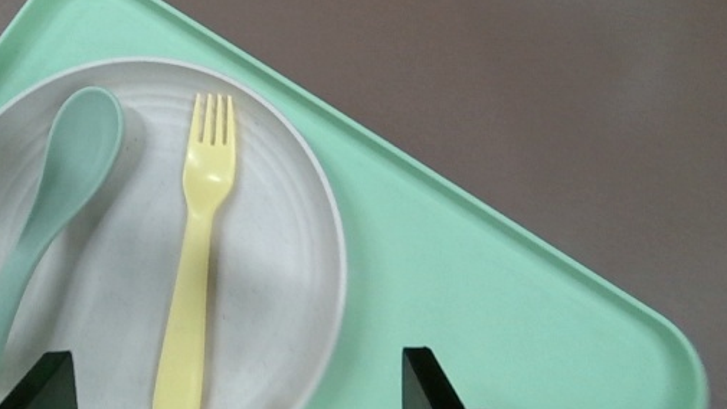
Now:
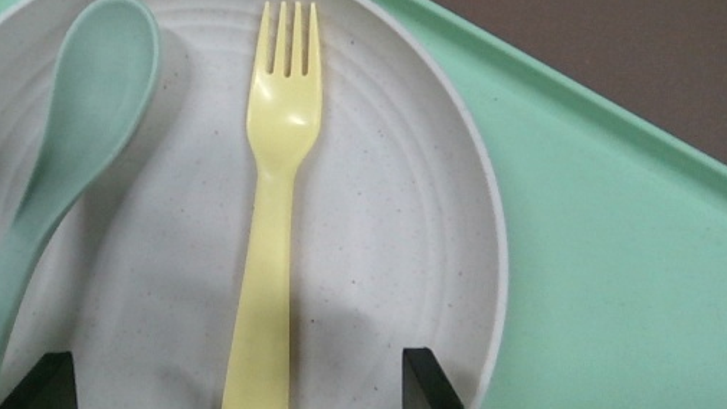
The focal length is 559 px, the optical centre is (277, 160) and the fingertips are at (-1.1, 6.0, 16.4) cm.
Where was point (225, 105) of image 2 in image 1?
[169, 163]
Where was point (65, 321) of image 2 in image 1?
[52, 313]
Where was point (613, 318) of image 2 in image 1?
[431, 318]
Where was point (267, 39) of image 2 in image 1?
[198, 118]
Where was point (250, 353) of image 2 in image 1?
[178, 339]
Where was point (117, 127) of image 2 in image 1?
[92, 178]
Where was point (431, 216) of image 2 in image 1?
[306, 246]
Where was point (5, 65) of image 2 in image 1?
[14, 132]
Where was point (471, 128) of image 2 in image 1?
[327, 189]
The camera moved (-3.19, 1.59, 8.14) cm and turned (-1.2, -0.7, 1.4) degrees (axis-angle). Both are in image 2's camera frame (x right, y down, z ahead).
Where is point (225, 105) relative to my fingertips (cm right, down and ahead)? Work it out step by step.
Match in image 1: (169, 163)
Lens distortion: small
Without the rotation = (169, 163) rotated by (1.2, 0.7, -1.4) degrees = (176, 154)
Shift in x = 176 - 225 = -49 px
Pixels from centre = 176 - 277 = -101 px
Depth = (focal length · move right - pixels from centre · move ahead) / shift = (559 · (-3.19) - (-101) · 8.14) / (-49) = (-1783.21 - (-822.14)) / (-49) = -961.07 / (-49) = 19.6 cm
Right of the camera = (x - centre x) · depth / focal length = (225 - 277) · 19.6 / 559 = -1.8 cm
Down from the camera = (y - centre y) · depth / focal length = (105 - 160) · 19.6 / 559 = -1.9 cm
From the fingertips = (right, down, depth) - fingertips = (-1.8, -1.9, 19.6) - (-1.1, 6.0, 16.4) = (-0.7, -7.9, 3.2) cm
Between the fingers? no
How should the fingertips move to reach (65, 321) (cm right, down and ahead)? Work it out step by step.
Match in image 1: (52, 313)
Lens distortion: small
Without the rotation = (52, 313) rotated by (1.2, 0.7, -1.4) degrees = (65, 305)
Shift in y = 305 - 321 = -16 px
Pixels from centre = 305 - 160 = 145 px
Depth = (focal length · move down - pixels from centre · move ahead) / shift = (559 · 1.59 - 145 · 8.14) / (-16) = (888.81 - 1180.3) / (-16) = -291.49 / (-16) = 18.2 cm
Right of the camera = (x - centre x) · depth / focal length = (65 - 277) · 18.2 / 559 = -6.9 cm
Down from the camera = (y - centre y) · depth / focal length = (321 - 160) · 18.2 / 559 = 5.2 cm
From the fingertips = (right, down, depth) - fingertips = (-6.9, 5.2, 18.2) - (-1.1, 6.0, 16.4) = (-5.8, -0.8, 1.8) cm
Between the fingers? no
